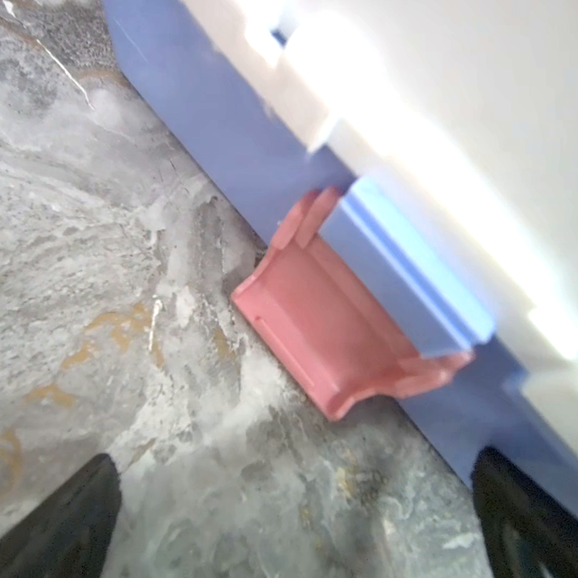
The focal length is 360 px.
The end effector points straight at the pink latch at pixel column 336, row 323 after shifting 1cm right and 3cm up.
